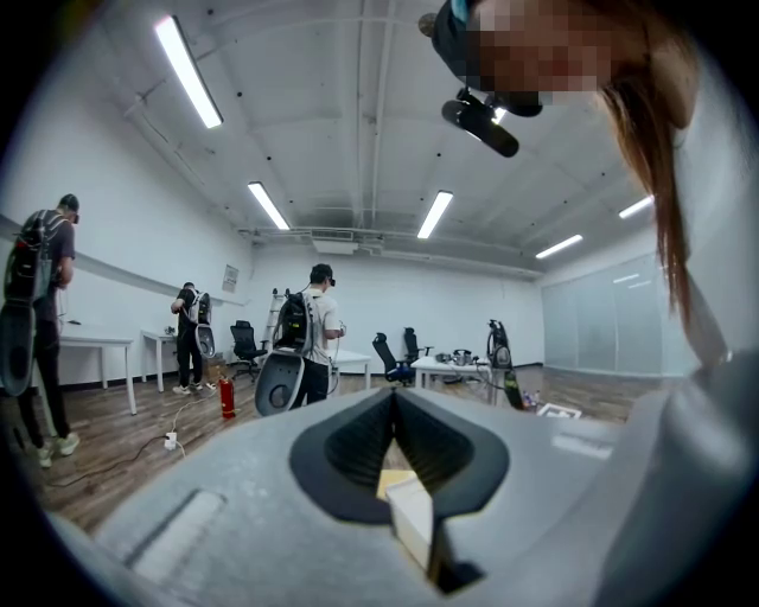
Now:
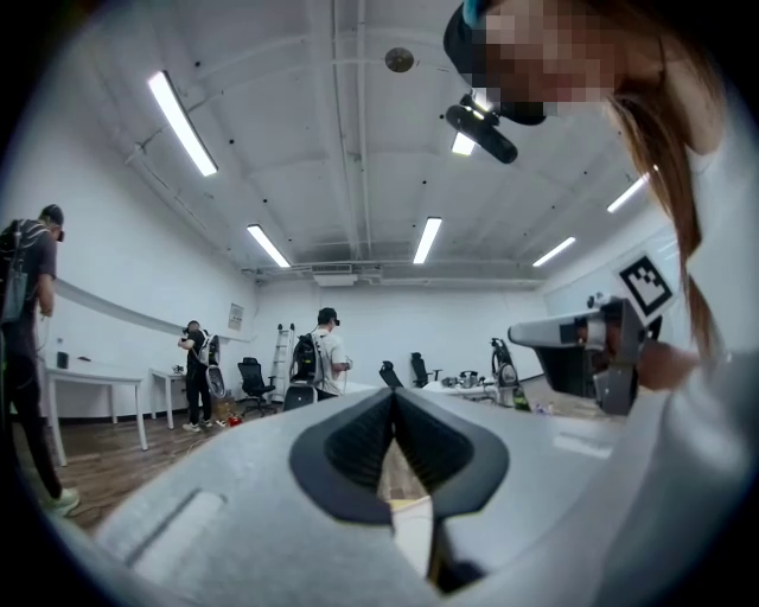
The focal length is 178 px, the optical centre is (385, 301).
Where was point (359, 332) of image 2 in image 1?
[356, 302]
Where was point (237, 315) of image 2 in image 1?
[232, 277]
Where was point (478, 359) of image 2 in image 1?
[473, 339]
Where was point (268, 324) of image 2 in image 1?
[263, 287]
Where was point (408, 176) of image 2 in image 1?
[423, 146]
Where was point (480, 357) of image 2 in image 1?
[476, 337]
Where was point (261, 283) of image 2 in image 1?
[258, 246]
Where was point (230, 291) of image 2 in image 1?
[226, 251]
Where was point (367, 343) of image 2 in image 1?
[362, 313]
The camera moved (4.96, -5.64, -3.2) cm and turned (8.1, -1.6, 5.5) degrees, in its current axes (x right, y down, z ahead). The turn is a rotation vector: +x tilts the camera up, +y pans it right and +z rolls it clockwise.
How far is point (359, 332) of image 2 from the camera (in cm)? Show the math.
In image 1: (356, 302)
Lens distortion: small
Corrected for the turn = (356, 302) rotated by (-8.1, 1.6, -5.5) degrees = (362, 330)
Parallax in x = 362 - 359 = 3 px, too small to triangulate
Estimated depth: about 358.1 cm
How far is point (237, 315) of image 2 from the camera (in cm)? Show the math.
In image 1: (232, 277)
Lens distortion: too large to triangulate
Estimated depth: about 303.7 cm
